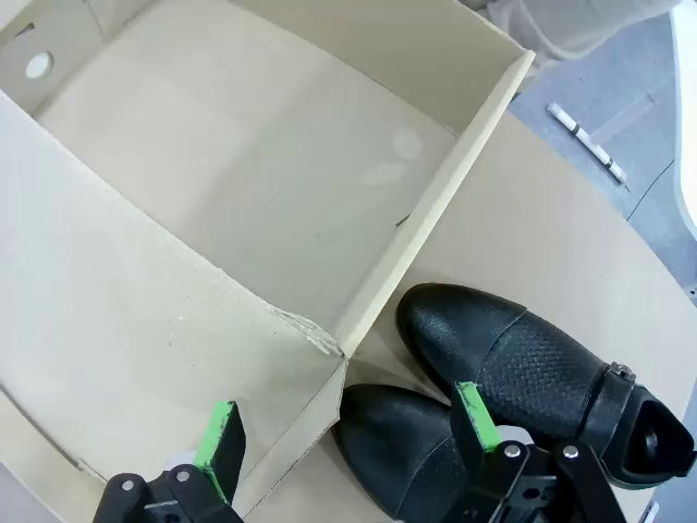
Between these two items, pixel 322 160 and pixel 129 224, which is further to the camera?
pixel 322 160

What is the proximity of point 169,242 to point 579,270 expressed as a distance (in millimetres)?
325

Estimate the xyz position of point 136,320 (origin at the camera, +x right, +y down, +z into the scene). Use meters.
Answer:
(-0.095, 0.023, 0.162)

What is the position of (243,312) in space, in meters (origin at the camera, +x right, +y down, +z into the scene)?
(-0.040, 0.016, 0.150)

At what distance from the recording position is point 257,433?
6.48 inches

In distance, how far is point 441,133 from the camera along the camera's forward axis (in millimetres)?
313

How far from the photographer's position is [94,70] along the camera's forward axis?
27.6 cm

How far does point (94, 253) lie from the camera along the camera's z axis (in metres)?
0.16

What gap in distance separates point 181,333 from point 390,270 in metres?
0.09

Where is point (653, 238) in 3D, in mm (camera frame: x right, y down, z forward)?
(1400, -143, 1433)

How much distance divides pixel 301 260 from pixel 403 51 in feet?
0.57

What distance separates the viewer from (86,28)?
247 millimetres

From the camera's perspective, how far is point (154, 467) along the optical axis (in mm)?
193

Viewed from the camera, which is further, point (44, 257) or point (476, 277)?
point (476, 277)

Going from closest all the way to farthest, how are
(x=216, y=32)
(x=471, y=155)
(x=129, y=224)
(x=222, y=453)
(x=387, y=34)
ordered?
(x=222, y=453) → (x=129, y=224) → (x=471, y=155) → (x=387, y=34) → (x=216, y=32)

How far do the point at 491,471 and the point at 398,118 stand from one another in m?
0.28

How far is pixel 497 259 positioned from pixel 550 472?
234mm

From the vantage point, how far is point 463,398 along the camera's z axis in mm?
123

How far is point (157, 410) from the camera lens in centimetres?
17.6

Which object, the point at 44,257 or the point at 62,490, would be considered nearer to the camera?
the point at 44,257

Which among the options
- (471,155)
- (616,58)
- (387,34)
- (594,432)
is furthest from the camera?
(616,58)

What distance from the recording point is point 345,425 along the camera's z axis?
0.760ft

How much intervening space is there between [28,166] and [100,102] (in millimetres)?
158
